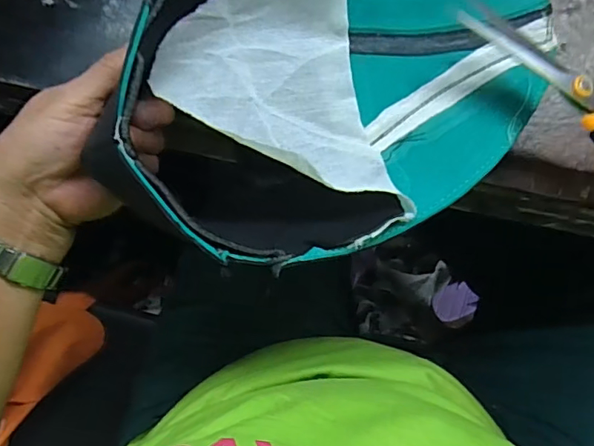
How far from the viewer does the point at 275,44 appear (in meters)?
0.308

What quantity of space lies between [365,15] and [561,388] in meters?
0.377

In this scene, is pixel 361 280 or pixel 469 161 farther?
pixel 361 280

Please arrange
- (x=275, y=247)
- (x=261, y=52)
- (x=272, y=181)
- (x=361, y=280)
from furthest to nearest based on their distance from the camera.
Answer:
(x=361, y=280) > (x=272, y=181) > (x=261, y=52) > (x=275, y=247)

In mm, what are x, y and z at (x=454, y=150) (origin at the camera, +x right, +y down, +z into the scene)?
(95, -42, 311)

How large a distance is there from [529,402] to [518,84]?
0.321 meters

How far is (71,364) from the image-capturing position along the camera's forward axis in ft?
1.711

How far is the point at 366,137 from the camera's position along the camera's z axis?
0.320 m

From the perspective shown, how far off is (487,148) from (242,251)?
159 millimetres

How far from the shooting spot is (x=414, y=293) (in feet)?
3.440

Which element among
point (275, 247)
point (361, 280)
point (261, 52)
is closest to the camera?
point (275, 247)

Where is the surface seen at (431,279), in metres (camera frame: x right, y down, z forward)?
(0.281, 0.121, 1.051)

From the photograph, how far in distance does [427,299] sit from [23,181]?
2.892 ft

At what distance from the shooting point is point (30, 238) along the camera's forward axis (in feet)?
0.975

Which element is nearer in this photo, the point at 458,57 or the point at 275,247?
the point at 275,247

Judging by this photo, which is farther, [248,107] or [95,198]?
[95,198]

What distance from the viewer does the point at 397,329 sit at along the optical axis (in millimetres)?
1041

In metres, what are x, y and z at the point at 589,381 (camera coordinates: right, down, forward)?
(0.267, 0.145, 0.445)

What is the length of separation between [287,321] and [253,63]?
23.6cm

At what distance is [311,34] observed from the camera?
1.039ft

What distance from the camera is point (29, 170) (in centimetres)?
28.6

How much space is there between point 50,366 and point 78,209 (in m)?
0.280

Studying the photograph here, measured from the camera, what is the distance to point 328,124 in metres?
0.311
